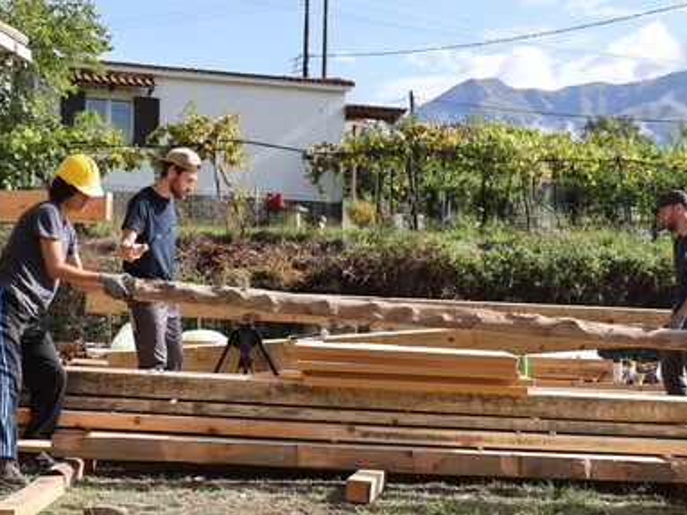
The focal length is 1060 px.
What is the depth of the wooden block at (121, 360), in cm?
919.5
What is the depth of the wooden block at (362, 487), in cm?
587.5
